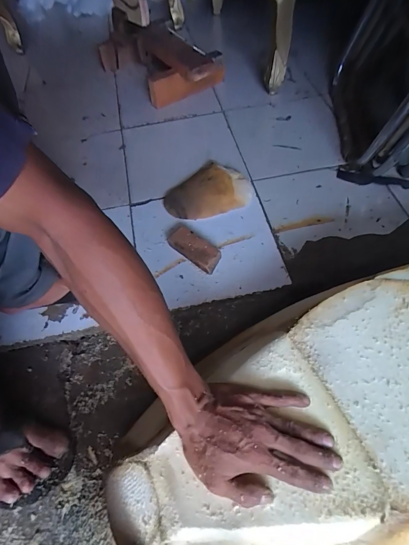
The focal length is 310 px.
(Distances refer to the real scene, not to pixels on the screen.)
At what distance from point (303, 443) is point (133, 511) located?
20.6cm

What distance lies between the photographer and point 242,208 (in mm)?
696

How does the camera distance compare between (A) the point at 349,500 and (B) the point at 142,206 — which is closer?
(A) the point at 349,500

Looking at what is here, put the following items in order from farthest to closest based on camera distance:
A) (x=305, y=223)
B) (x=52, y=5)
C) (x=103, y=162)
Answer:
(x=52, y=5)
(x=103, y=162)
(x=305, y=223)

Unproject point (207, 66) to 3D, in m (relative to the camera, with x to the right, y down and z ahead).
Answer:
(0.007, -0.517, 0.782)

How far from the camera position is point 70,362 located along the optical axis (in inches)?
22.63

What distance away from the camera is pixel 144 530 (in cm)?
33.4

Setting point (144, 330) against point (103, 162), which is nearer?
point (144, 330)

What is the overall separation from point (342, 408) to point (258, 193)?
0.487m

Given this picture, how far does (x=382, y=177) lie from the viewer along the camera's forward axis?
2.334ft

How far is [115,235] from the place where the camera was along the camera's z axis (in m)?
0.300

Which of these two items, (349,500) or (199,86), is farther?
(199,86)

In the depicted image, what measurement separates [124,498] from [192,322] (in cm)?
29.4

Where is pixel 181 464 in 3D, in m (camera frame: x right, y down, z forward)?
(-0.026, 0.211, 0.342)

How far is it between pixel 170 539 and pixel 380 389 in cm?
29.3

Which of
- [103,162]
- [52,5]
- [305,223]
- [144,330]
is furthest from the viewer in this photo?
[52,5]

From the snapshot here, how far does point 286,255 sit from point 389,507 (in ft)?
1.389

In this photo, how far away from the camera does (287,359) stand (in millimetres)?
415

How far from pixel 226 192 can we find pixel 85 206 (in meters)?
0.450

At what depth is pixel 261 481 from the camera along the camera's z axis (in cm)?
32.4

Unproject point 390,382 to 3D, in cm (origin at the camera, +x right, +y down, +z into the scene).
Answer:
(23.4, 13.9, 39.2)

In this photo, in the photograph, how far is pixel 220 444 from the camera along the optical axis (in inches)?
12.84

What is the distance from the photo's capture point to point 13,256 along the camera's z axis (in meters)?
0.481
